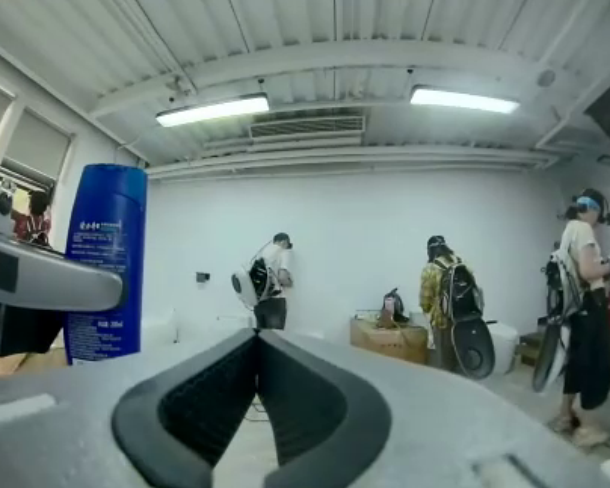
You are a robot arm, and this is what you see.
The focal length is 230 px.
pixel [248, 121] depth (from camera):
2.4 meters
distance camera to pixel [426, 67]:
1.7 meters
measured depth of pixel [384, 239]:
2.8 meters
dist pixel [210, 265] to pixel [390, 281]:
2.3 meters
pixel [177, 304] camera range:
2.9 meters
